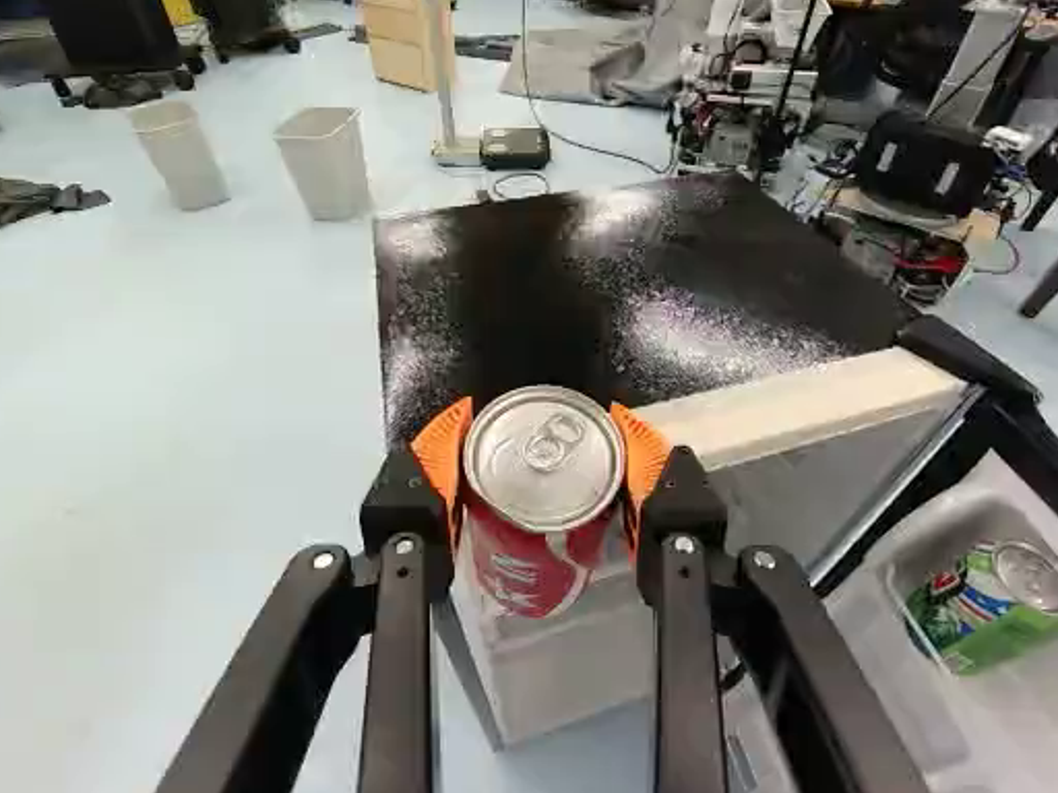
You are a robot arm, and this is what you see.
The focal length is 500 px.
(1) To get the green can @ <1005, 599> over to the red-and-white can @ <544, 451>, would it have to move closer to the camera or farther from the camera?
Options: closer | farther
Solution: closer
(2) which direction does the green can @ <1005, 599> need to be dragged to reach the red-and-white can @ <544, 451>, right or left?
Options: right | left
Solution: left
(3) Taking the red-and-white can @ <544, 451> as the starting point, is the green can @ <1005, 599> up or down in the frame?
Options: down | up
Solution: down
